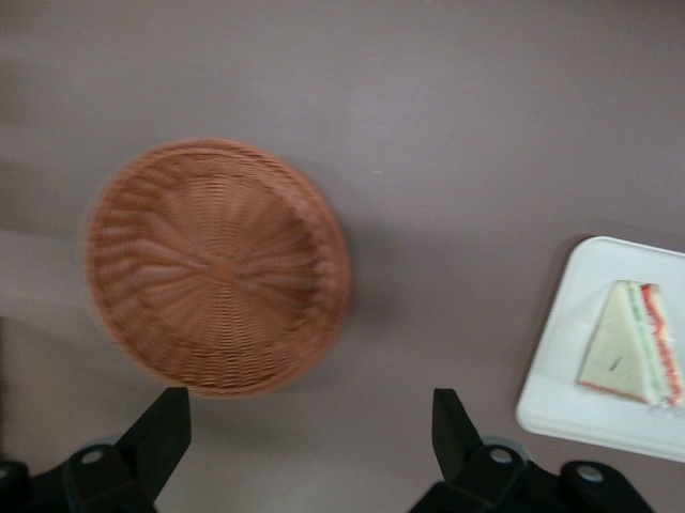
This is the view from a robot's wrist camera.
Q: Planning a pinch grasp: is the basket narrower than the 0.6m finger gap? Write 1 for yes and 0 for no.
A: 1
Q: How far back from the lens is the tray? [meters]
A: 0.519m
Q: what is distance of the basket to the camera
[meters]
A: 0.487m
